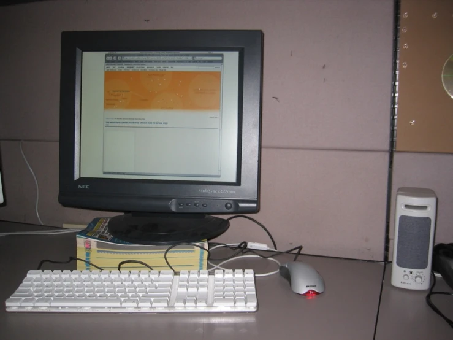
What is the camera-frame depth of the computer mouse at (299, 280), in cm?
67.8
